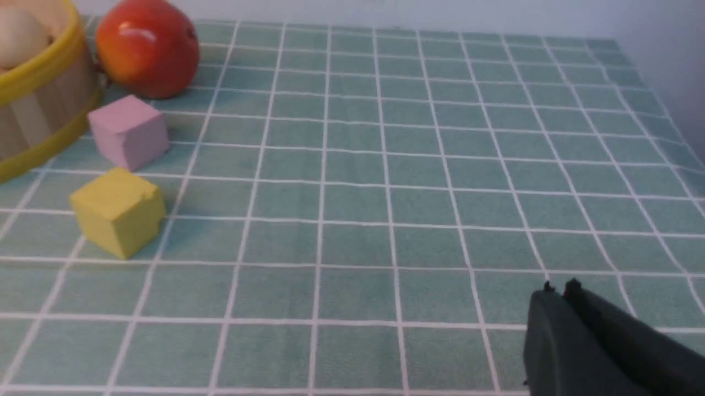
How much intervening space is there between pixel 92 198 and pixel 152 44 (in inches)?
5.79

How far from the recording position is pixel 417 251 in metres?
0.323

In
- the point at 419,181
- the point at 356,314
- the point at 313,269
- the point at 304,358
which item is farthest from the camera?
the point at 419,181

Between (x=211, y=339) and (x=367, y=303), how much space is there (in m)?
0.087

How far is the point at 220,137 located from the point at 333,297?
0.580 ft

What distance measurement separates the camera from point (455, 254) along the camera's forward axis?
12.71 inches

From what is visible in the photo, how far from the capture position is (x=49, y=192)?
0.333m

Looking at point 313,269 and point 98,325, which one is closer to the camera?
point 98,325

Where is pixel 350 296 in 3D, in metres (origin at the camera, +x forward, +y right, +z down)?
(0.291, -0.007, 0.052)

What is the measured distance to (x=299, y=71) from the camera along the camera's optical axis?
0.479 meters

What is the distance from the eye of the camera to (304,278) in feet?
0.981

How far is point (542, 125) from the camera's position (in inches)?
17.53

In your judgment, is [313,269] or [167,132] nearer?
[313,269]

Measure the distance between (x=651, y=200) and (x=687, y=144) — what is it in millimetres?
104

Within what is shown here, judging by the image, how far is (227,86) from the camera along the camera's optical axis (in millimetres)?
448

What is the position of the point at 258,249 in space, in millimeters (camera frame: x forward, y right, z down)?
(311, -65, 27)

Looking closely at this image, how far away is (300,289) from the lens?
292 mm

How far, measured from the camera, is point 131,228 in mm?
290

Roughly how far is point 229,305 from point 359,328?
73mm

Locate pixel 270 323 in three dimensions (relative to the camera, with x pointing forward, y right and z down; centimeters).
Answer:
(27.3, -5.1, 6.4)

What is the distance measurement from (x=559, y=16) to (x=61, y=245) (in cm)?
54.2

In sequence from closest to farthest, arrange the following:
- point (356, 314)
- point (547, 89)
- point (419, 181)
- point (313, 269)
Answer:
1. point (356, 314)
2. point (313, 269)
3. point (419, 181)
4. point (547, 89)

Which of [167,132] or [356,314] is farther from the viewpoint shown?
[167,132]
